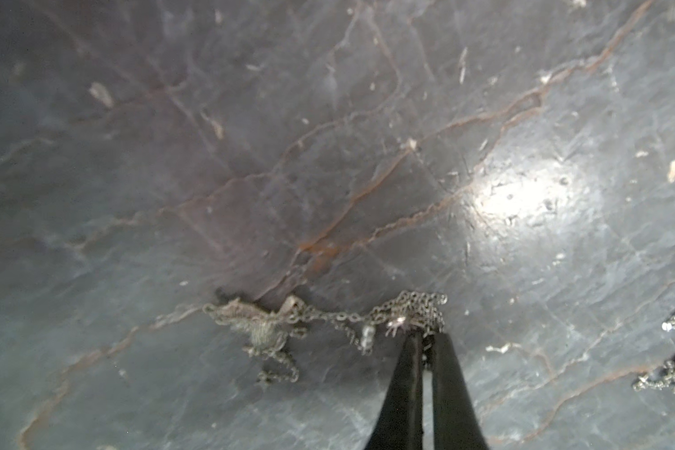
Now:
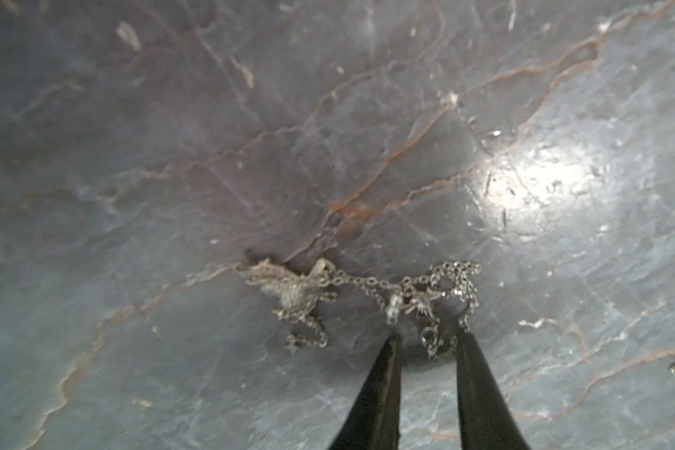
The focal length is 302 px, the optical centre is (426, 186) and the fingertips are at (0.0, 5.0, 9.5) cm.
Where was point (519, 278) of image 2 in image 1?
[483, 306]
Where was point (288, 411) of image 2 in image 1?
[260, 449]
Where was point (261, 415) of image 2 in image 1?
out of view
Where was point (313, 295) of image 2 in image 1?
[283, 332]
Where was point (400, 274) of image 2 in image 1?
[369, 306]
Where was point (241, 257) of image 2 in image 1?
[211, 297]
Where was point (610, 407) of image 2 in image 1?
[580, 427]
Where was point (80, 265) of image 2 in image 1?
[46, 312]
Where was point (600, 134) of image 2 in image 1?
[549, 172]
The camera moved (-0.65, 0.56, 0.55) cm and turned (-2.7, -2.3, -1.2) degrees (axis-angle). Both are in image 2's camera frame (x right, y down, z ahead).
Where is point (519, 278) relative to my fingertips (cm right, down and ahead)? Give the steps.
Same point in image 1: (483, 306)
Lens distortion: small
Corrected for the turn = (483, 306) rotated by (2.7, 2.3, 1.2) degrees = (492, 292)
Parallax in x = 492 - 519 = -27 px
Pixels from centre = 492 - 426 = 66 px
Depth = (focal length × move right - pixels from centre × move ahead) / parallax = (302 × (-0.65) - 66 × 0.55) / (-27) = (-196.3 - 36.3) / (-27) = -232.6 / (-27) = 8.6 cm
Right of the camera = (x - centre x) × depth / focal length = (519 - 426) × 8.6 / 302 = 2.6 cm
Down from the camera = (y - centre y) × depth / focal length = (278 - 186) × 8.6 / 302 = 2.6 cm
Offset = (right, down, depth) - fingertips = (2.6, 2.6, 8.6) - (0.0, 5.0, 9.5) = (2.6, -2.4, -0.9) cm
Between the fingers? no
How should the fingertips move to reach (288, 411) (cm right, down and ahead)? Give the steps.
Same point in image 1: (260, 449)
Lens distortion: small
Corrected for the turn = (260, 449) rotated by (2.7, 2.3, 1.2) degrees = (276, 417)
Parallax in x = 276 - 288 = -12 px
Pixels from centre = 276 - 426 = -150 px
Depth = (focal length × move right - pixels from centre × move ahead) / parallax = (302 × (-0.65) - (-150) × 0.55) / (-12) = (-196.3 - (-82.5)) / (-12) = -113.8 / (-12) = 9.5 cm
Right of the camera ≈ -4.3 cm
Down from the camera ≈ 6.7 cm
Offset = (right, down, depth) - fingertips = (-4.3, 6.7, 9.5) - (0.0, 5.0, 9.5) = (-4.3, 1.7, 0.0) cm
Between the fingers? maybe
